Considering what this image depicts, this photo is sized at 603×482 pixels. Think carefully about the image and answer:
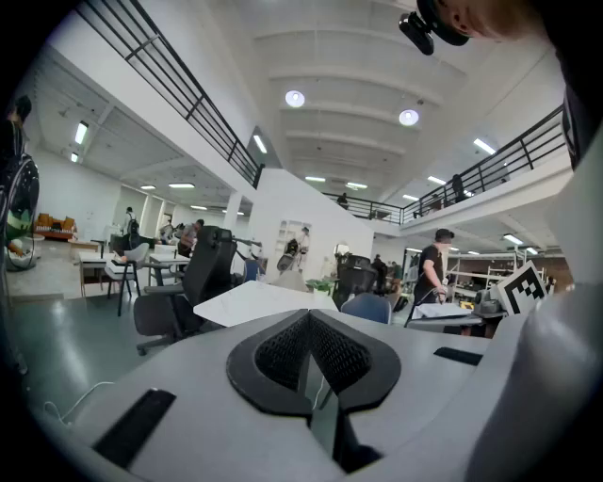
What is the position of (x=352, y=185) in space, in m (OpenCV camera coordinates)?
(2.739, -3.139, 7.635)

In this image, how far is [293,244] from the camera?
149.87 inches

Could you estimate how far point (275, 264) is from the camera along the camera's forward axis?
3698 millimetres

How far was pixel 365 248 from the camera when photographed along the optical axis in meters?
3.962

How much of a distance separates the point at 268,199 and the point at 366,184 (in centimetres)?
602.0

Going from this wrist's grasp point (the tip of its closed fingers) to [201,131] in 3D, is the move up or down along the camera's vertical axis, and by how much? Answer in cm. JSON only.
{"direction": "up", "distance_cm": 217.2}

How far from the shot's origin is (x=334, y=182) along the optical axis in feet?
25.390

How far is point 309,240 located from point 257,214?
5.791 ft

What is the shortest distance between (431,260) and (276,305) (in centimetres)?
168.0

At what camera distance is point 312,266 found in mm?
3919

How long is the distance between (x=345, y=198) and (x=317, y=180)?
2869 millimetres

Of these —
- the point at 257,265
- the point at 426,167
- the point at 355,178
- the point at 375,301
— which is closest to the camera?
the point at 375,301

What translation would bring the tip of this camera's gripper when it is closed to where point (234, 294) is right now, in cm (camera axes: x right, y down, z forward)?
(-43.2, 26.9, 66.8)

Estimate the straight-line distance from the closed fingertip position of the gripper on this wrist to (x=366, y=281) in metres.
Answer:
1.776

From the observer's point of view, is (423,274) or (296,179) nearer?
(423,274)

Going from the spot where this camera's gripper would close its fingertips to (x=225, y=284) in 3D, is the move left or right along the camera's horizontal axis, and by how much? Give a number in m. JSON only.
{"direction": "left", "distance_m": 0.995}

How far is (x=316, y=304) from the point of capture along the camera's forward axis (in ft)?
2.895

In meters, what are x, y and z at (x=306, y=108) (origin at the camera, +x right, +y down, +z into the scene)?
(0.066, -4.726, 4.019)

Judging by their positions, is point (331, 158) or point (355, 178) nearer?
point (331, 158)

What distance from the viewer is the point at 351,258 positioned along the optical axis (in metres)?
1.734

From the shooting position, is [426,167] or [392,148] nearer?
[426,167]

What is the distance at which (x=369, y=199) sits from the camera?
8331 mm

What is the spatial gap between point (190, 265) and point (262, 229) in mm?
3092

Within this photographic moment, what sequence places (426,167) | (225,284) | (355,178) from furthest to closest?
1. (355,178)
2. (426,167)
3. (225,284)

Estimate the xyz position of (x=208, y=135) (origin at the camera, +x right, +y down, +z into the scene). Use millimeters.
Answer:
(-1953, -2155, 2181)

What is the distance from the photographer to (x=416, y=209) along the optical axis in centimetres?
507.8

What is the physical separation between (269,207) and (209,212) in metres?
3.826
